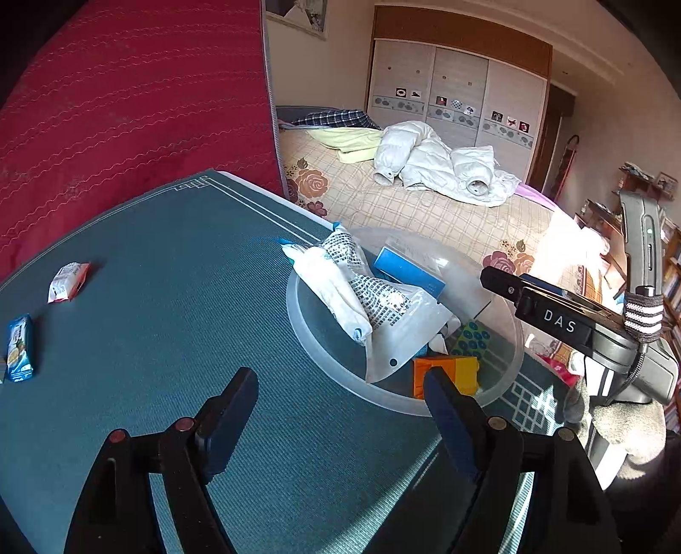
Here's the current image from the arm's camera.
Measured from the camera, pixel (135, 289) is 9.2 inches away.
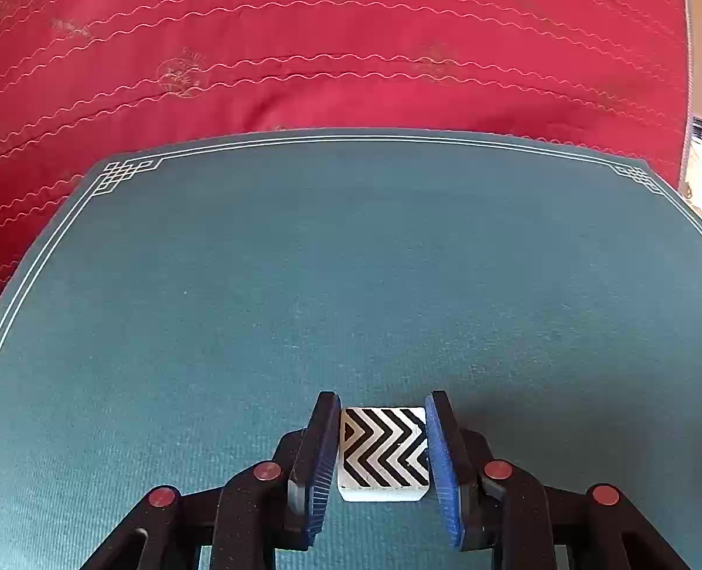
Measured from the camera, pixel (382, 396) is 6.3 inches away.
